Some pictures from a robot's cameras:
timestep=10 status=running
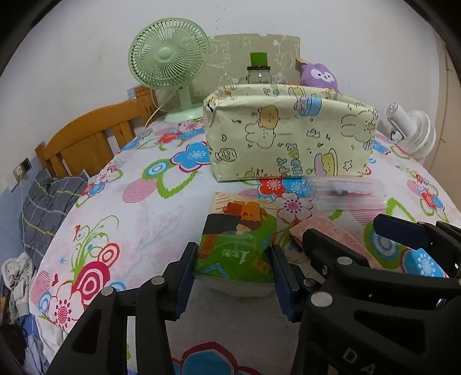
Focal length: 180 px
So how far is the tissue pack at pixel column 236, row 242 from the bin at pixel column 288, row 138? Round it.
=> 0.12 metres
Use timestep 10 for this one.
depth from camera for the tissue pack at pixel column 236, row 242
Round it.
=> 0.11 metres
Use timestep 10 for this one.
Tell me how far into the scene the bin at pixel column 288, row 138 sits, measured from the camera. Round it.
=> 0.17 metres
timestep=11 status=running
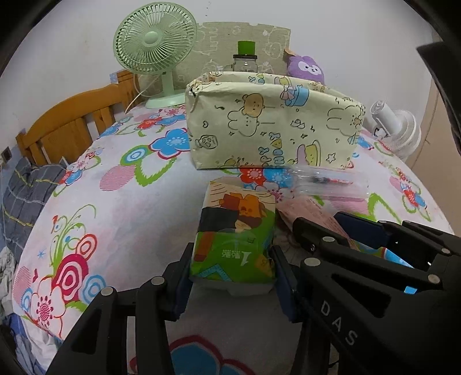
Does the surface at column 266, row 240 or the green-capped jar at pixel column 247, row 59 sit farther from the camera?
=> the green-capped jar at pixel column 247, row 59
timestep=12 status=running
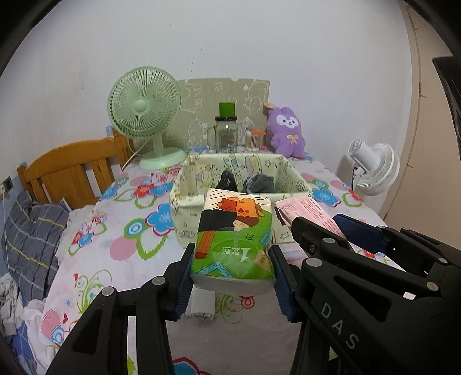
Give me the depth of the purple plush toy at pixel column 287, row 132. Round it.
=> 0.58 metres
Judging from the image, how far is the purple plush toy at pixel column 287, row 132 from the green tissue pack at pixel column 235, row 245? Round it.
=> 0.58 metres
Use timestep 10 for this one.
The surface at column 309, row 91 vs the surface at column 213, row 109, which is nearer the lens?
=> the surface at column 213, row 109
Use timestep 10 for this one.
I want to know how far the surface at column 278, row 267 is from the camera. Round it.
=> 0.09 metres
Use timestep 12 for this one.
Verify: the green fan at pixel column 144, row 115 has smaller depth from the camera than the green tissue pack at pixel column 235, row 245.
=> no
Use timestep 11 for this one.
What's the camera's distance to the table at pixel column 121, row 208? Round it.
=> 0.16 metres
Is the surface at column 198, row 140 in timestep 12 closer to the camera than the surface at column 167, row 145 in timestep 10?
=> no
